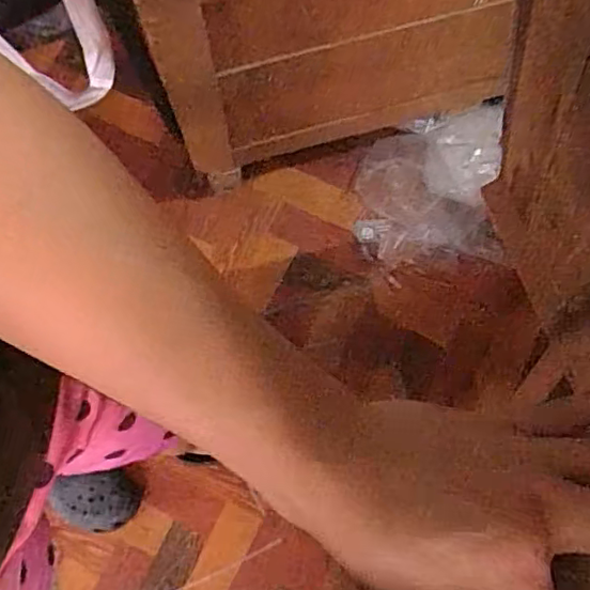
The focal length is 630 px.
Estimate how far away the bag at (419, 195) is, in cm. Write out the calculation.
Edges: (435, 117), (435, 260)
Physical size: about 26.3 cm
Apparent size = 260 - 117 = 143 px
Distance from the camera = focal length * physical size / apparent size = 630 * 26.3 / 143 = 115.9 cm
